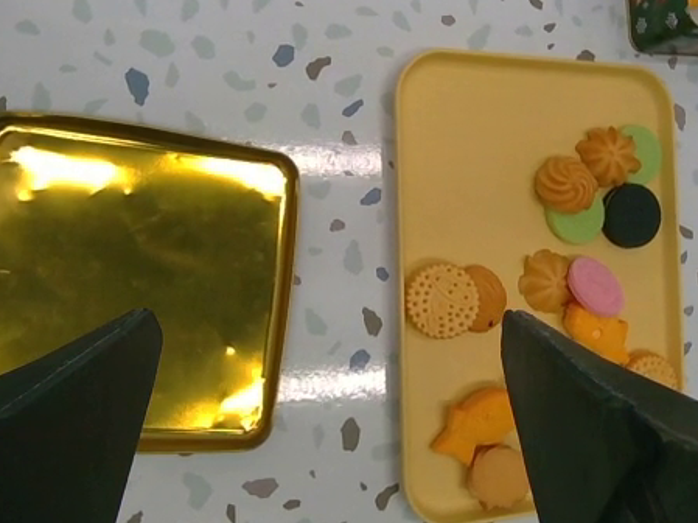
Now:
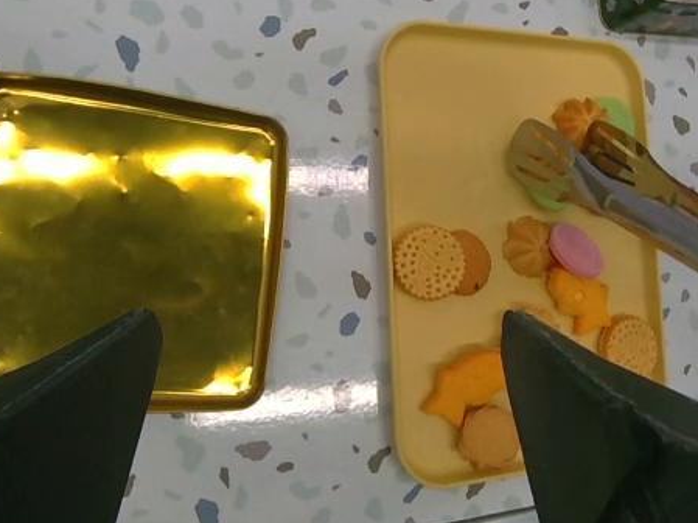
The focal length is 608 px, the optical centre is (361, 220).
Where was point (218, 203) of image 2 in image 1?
[228, 240]
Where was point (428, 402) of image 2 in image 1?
[437, 441]
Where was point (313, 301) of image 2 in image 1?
[322, 338]
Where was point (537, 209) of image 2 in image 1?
[555, 242]
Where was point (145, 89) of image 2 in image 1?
[154, 125]
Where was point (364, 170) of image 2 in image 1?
[378, 204]
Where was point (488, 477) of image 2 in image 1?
[497, 516]
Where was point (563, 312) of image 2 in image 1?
hidden
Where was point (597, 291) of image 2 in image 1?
[616, 329]
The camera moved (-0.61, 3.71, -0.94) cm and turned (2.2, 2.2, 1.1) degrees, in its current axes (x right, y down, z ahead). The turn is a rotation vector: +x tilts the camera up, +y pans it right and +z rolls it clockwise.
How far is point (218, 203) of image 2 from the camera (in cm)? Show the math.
In image 1: (228, 240)
Lens distortion: small
With the camera's turn undone = (228, 240) rotated by (-2.2, -2.2, -1.1) degrees = (204, 267)
Disparity in y = 267 - 203 = 64 px
Pixels from centre = 267 - 220 = 47 px
Depth = (focal length * move down - pixels from centre * move ahead) / disparity = (608 * 3.71 - 47 * (-0.94)) / 64 = (2255.68 - (-44.18)) / 64 = 2299.86 / 64 = 35.9 cm
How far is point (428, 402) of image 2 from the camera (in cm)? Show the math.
In image 1: (437, 441)
Lens distortion: small
With the camera's turn undone = (437, 441) rotated by (-2.2, -2.2, -1.1) degrees = (419, 466)
Disparity in y = 466 - 402 = 64 px
Pixels from centre = 466 - 220 = 246 px
Depth = (focal length * move down - pixels from centre * move ahead) / disparity = (608 * 3.71 - 246 * (-0.94)) / 64 = (2255.68 - (-231.24)) / 64 = 2486.92 / 64 = 38.9 cm
